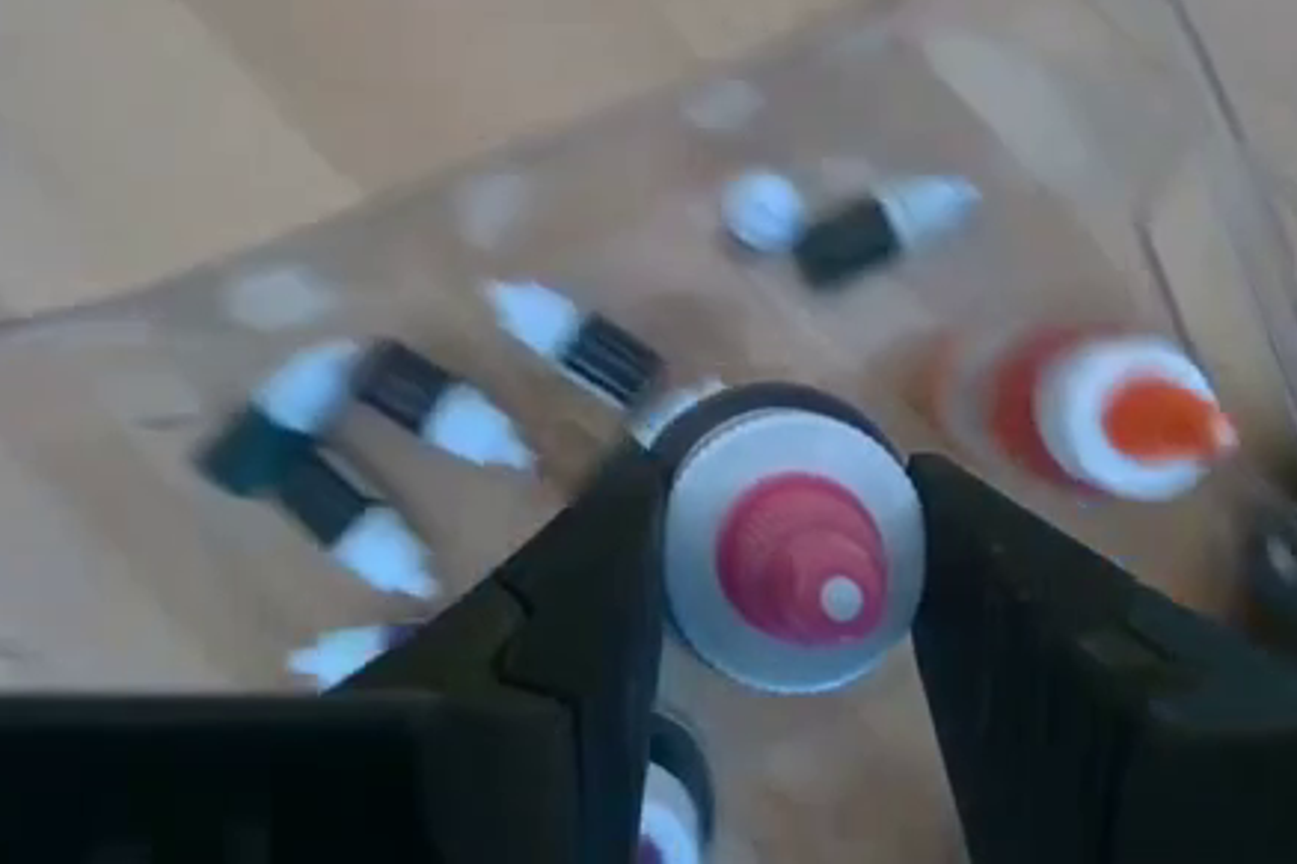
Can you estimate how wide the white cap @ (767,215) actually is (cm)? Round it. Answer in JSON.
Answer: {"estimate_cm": 2}
